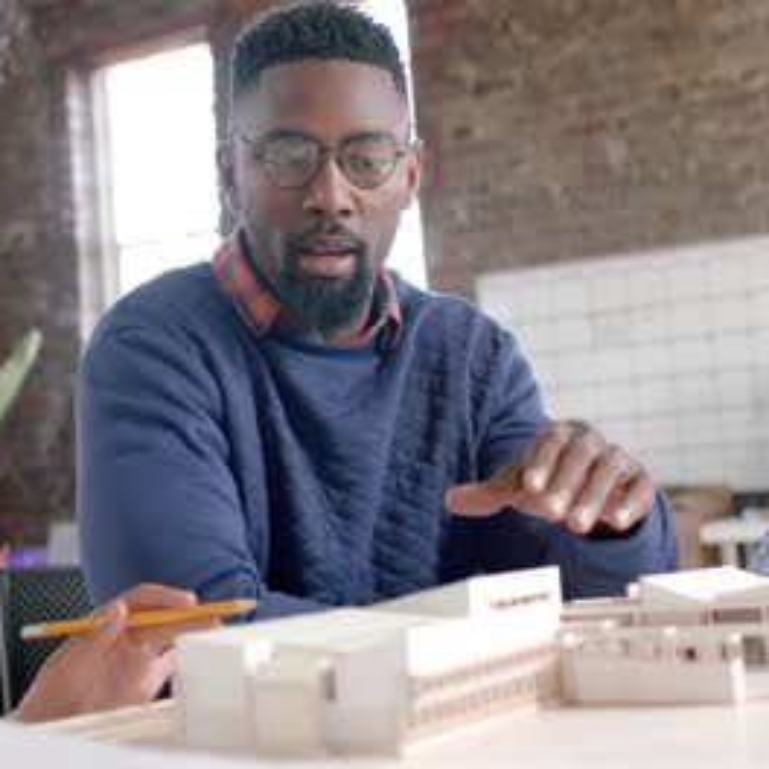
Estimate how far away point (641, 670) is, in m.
0.85
